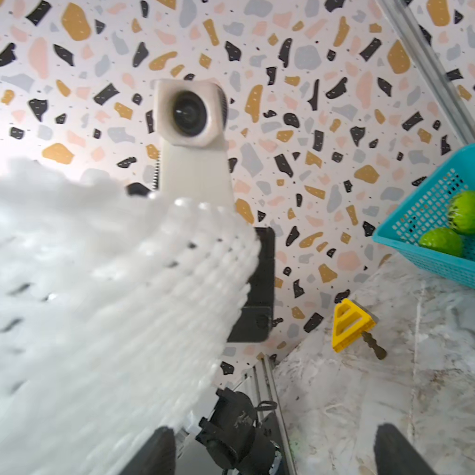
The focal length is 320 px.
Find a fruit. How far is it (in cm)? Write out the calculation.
Pixel: (468, 207)
Edges: (469, 190), (469, 234)
Apparent span = 234 - 190 = 44 px
True span ≈ 7.3 cm
Depth = focal length × true span / apparent span = 320 × 7.3 / 44 = 53.1 cm
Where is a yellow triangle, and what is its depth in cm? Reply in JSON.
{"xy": [352, 320], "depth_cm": 65.8}
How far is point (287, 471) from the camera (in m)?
0.50
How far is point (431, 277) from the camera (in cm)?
59.1
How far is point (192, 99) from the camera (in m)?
0.17
